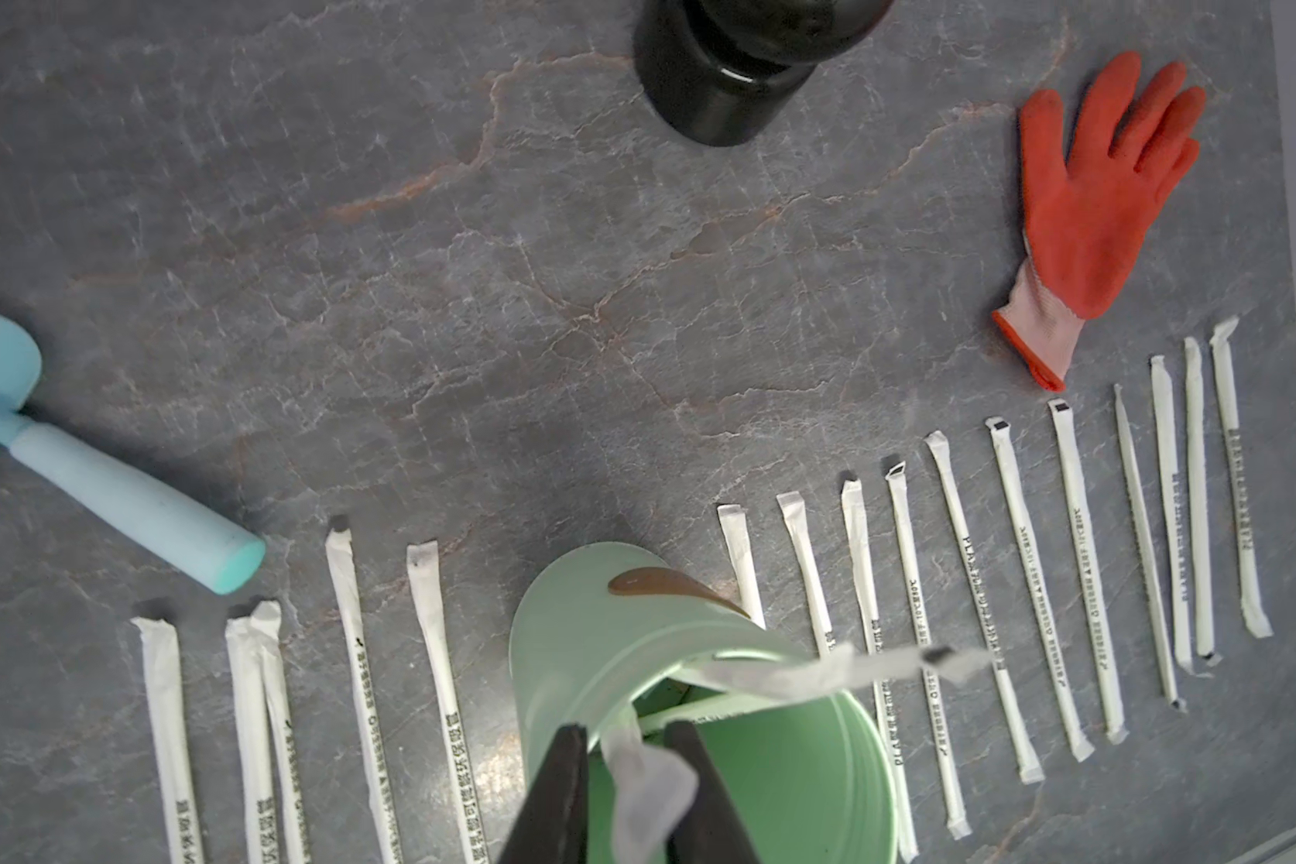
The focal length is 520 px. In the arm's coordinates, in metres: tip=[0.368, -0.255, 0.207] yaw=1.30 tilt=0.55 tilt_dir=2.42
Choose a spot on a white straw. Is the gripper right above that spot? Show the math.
White straw: pixel (424, 578)
Spot straight below the gripper: (614, 753)
Offset right in the image ≈ -0.049 m
Offset up in the image ≈ -0.002 m
Image right, in the arm's axes = (cos(yaw), sin(yaw)) = (cos(1.30), sin(1.30)) = (0.267, 0.964)
Image up, in the arm's axes = (-sin(yaw), cos(yaw)) = (-0.964, 0.267)
Move = offset right * image right + offset up * image up = -0.049 * (0.267, 0.964) + (-0.002) * (-0.964, 0.267) = (-0.011, -0.048) m
Target = tip + move = (0.368, -0.255) + (-0.011, -0.048) = (0.357, -0.303) m
Length of the move = sqrt((-0.011)^2 + (-0.048)^2) = 0.049 m
Lined up (within 0.02 m)? 0.049 >= 0.02, so no
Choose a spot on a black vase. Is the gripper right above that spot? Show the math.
Black vase: pixel (724, 56)
Spot straight below the gripper: (614, 753)
Offset right in the image ≈ 0.084 m
Offset up in the image ≈ 0.227 m
Image right, in the arm's axes = (cos(yaw), sin(yaw)) = (cos(1.30), sin(1.30)) = (0.267, 0.964)
Image up, in the arm's axes = (-sin(yaw), cos(yaw)) = (-0.964, 0.267)
Move = offset right * image right + offset up * image up = 0.084 * (0.267, 0.964) + 0.227 * (-0.964, 0.267) = (-0.196, 0.142) m
Target = tip + move = (0.368, -0.255) + (-0.196, 0.142) = (0.172, -0.113) m
Length of the move = sqrt((-0.196)^2 + 0.142^2) = 0.242 m
Lined up (within 0.02 m)? 0.242 >= 0.02, so no
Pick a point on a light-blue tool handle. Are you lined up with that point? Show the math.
Light-blue tool handle: pixel (192, 536)
Spot straight below the gripper: (614, 753)
Offset right in the image ≈ -0.138 m
Offset up in the image ≈ 0.023 m
Image right, in the arm's axes = (cos(yaw), sin(yaw)) = (cos(1.30), sin(1.30)) = (0.267, 0.964)
Image up, in the arm's axes = (-sin(yaw), cos(yaw)) = (-0.964, 0.267)
Move = offset right * image right + offset up * image up = -0.138 * (0.267, 0.964) + 0.023 * (-0.964, 0.267) = (-0.059, -0.127) m
Target = tip + move = (0.368, -0.255) + (-0.059, -0.127) = (0.309, -0.382) m
Length of the move = sqrt((-0.059)^2 + (-0.127)^2) = 0.140 m
Lined up (within 0.02 m)? 0.140 >= 0.02, so no
